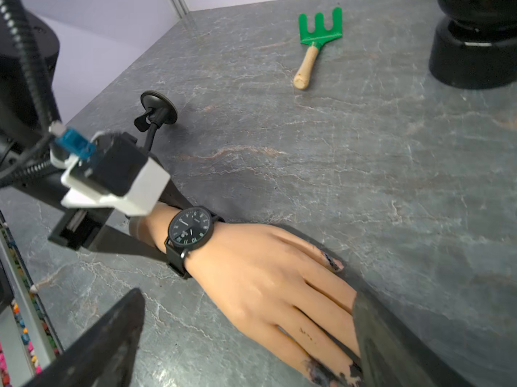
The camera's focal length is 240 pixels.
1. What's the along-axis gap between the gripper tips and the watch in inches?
4.4 inches
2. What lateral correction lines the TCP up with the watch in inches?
left by 2.0 inches
